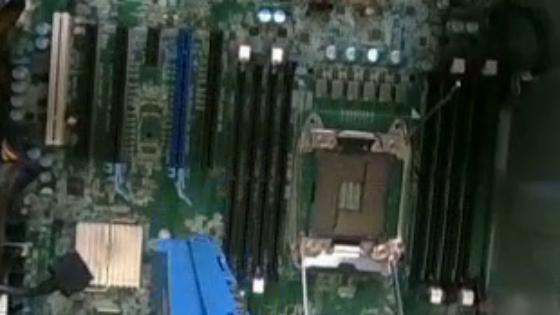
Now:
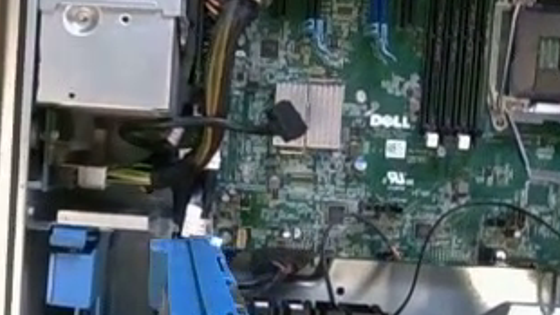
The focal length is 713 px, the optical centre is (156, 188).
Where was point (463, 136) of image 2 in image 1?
[257, 280]
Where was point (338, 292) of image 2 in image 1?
out of view
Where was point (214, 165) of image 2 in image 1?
out of view
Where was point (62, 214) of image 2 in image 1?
out of view
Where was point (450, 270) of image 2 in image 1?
out of view
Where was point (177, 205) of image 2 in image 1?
out of view
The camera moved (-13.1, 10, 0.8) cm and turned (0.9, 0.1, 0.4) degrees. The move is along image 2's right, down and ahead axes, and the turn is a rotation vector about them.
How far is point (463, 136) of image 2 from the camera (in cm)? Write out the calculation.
Same point in image 1: (257, 280)
Lens distortion: small
With the camera's turn undone = (257, 280) rotated by (-0.9, -0.1, -0.4) degrees = (257, 291)
Parallax in x = 257 - 463 = -206 px
Pixels from centre = 257 - 156 = 101 px
Depth = (focal length · move right - pixels from centre · move ahead) / parallax = (713 · (-13.1) - 101 · 0.8) / (-206) = (-9340.3 - 80.8) / (-206) = -9421.1 / (-206) = 45.7 cm
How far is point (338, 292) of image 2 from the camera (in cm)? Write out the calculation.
Same point in image 1: out of view, so can't triangulate
Estimated depth ≈ 49.5 cm
